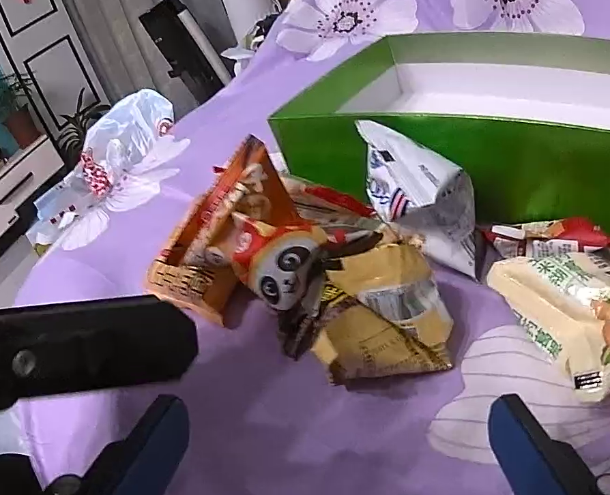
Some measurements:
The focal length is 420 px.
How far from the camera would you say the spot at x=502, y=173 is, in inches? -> around 8.3in
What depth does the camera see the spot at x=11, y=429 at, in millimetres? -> around 249mm
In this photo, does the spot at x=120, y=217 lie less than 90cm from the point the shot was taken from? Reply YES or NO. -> YES
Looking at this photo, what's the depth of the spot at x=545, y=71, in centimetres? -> around 31.7cm
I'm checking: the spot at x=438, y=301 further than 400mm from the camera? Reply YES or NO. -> NO
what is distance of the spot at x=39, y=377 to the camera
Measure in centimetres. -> around 6.9cm
